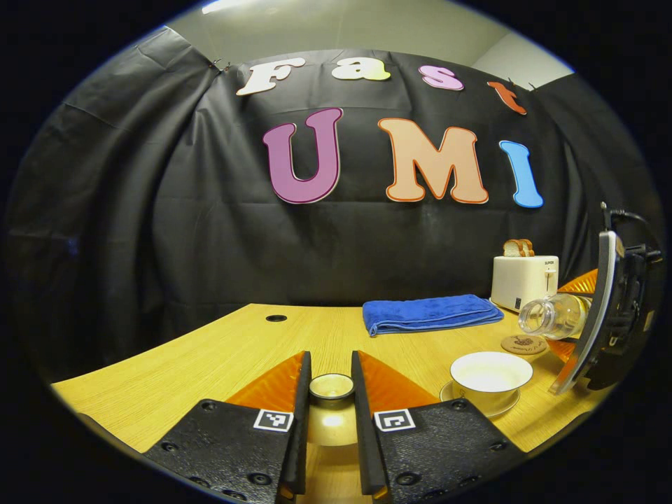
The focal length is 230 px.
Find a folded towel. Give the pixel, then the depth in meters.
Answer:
(430, 313), 0.495 meters

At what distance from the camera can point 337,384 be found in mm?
102

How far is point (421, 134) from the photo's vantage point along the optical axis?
59.1cm

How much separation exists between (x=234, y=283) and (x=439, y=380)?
64.3 centimetres

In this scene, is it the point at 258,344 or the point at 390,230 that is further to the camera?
the point at 390,230

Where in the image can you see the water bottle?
(554,315)

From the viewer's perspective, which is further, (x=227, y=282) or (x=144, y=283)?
(x=227, y=282)

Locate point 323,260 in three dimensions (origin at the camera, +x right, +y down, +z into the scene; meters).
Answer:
(-0.038, 0.029, 0.663)

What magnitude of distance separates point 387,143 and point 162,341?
978mm

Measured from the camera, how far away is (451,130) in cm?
58.0

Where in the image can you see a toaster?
(523, 279)

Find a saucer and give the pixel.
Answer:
(500,408)

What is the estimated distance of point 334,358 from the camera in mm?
323

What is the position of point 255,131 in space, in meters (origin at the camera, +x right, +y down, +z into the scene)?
(-0.285, -0.490, 0.658)

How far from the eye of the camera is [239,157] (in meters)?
0.647

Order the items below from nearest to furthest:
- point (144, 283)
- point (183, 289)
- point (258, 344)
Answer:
point (258, 344) → point (144, 283) → point (183, 289)

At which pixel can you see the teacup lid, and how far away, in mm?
(332, 386), 100 mm

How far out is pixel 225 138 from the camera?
2.047 feet

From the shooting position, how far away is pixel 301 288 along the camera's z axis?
26.63 inches

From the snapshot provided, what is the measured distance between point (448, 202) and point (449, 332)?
427 millimetres

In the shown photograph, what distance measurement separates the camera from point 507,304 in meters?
0.457

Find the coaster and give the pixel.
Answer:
(523, 344)

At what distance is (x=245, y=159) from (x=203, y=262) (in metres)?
0.410
